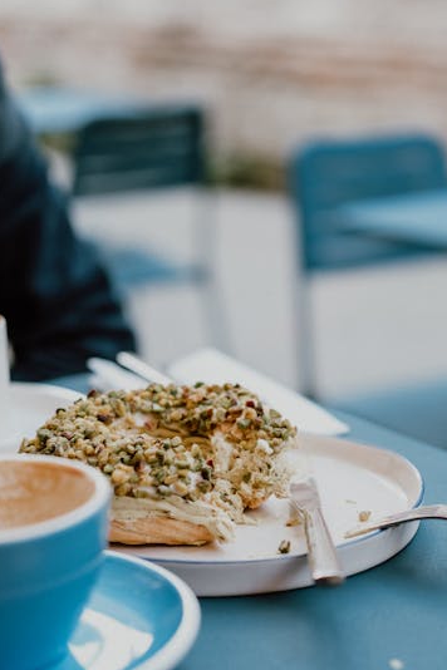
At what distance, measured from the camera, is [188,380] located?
1107mm

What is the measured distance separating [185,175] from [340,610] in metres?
3.11

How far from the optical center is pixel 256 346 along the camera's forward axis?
4.41 meters

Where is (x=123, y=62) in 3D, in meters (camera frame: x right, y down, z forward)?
(-0.66, -1.80, 8.45)

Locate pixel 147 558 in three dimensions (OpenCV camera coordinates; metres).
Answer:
(-0.04, 0.13, 0.76)

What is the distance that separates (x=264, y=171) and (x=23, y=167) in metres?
6.02

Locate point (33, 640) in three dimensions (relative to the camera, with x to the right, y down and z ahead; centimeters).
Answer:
(-9, 15, 63)

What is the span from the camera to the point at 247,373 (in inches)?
44.0

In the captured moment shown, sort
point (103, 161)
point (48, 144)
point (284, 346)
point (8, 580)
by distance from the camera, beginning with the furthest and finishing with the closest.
point (48, 144)
point (284, 346)
point (103, 161)
point (8, 580)

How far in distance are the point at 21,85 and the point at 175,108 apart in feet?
16.3

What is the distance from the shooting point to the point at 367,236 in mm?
2620

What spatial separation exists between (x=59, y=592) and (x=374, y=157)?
232 centimetres

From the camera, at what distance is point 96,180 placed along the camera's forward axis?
359 centimetres

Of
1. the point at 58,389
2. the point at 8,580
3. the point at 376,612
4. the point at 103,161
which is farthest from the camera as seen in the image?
the point at 103,161

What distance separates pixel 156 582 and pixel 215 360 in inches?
18.4

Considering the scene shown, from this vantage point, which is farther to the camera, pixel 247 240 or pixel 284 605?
pixel 247 240

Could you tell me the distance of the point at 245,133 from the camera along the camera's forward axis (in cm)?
762

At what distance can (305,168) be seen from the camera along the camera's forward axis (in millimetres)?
2701

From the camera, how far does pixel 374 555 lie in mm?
772

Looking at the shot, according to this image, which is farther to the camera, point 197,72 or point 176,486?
point 197,72

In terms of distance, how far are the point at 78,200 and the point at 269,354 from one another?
3.24 ft

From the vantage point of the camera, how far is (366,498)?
2.84 ft

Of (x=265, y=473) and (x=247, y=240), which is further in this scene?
(x=247, y=240)
